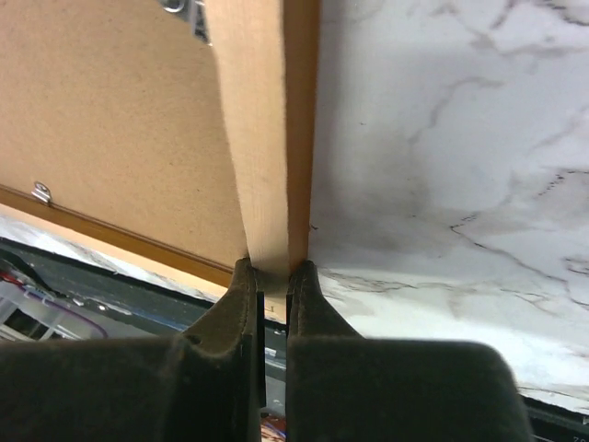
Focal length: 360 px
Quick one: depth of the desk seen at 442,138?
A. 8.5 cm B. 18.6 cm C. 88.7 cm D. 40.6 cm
A. 8.5 cm
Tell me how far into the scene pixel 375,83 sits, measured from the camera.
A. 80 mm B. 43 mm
A. 80 mm
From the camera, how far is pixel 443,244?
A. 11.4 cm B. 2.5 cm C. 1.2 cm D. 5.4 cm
A. 11.4 cm
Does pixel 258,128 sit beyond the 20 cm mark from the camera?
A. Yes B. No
B. No
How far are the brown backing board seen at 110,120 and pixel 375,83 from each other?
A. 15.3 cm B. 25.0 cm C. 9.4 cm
C. 9.4 cm
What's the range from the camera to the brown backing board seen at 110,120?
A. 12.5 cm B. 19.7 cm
A. 12.5 cm
